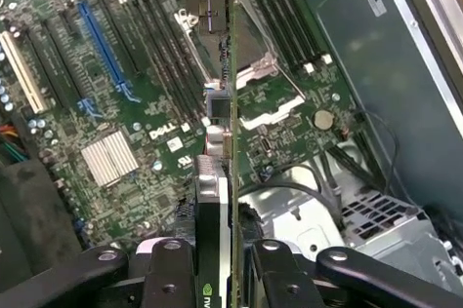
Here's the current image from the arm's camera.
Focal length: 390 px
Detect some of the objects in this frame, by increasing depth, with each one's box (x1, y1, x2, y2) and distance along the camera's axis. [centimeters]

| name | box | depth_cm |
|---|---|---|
| black cable | [239, 181, 343, 229] | 31.8 |
| blue PCIe slot | [77, 2, 141, 102] | 38.3 |
| black cable | [269, 163, 325, 193] | 38.7 |
| black cable | [356, 109, 400, 195] | 39.0 |
| black cable | [319, 153, 343, 218] | 40.6 |

